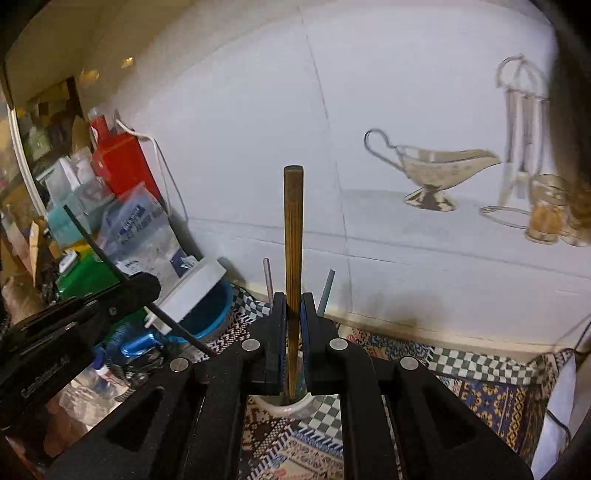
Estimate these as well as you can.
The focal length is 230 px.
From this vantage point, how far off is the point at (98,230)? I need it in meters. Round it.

It's roughly 0.35 meters from the lens.

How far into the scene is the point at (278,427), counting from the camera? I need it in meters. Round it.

Looks like 0.27 meters.

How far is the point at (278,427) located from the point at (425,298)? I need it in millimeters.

Close to 289 millimeters.

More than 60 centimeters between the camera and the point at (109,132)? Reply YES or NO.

NO.

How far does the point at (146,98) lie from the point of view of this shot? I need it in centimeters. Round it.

Roughly 29 centimeters.

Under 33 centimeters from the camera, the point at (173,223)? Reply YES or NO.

NO.

